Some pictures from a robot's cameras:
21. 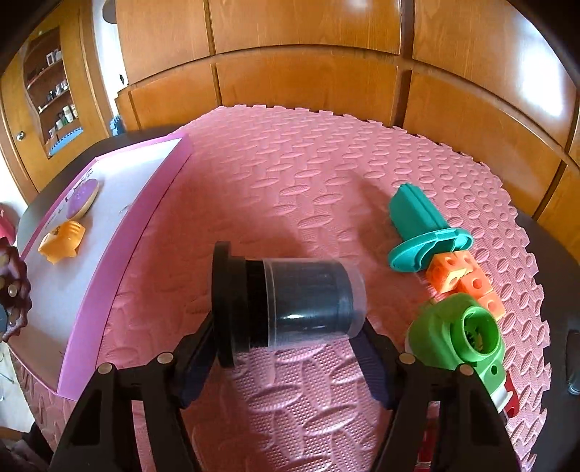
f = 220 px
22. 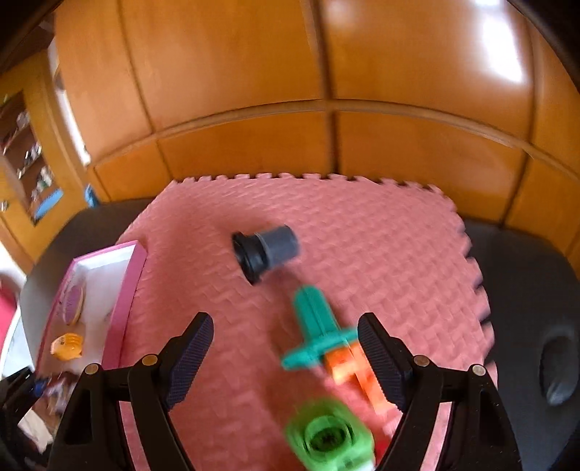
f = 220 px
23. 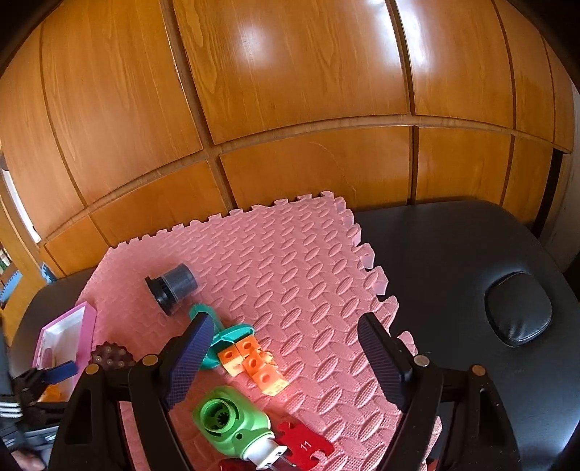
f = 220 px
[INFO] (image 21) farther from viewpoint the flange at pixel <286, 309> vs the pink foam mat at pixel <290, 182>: pink foam mat
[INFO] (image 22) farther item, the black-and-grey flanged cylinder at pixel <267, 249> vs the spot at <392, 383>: black-and-grey flanged cylinder at pixel <267, 249>
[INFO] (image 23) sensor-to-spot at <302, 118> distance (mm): 328
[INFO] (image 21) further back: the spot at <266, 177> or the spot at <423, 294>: spot at <266, 177>
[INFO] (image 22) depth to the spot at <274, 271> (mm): 248
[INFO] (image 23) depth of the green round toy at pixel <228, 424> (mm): 119
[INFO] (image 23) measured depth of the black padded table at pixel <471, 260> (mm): 253
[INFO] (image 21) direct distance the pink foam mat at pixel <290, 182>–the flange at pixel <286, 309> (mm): 148
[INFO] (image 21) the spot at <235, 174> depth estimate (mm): 216
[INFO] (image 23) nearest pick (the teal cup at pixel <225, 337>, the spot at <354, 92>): teal cup at pixel <225, 337>
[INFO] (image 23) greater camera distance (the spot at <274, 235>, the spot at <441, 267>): spot at <274, 235>
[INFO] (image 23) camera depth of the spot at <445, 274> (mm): 249
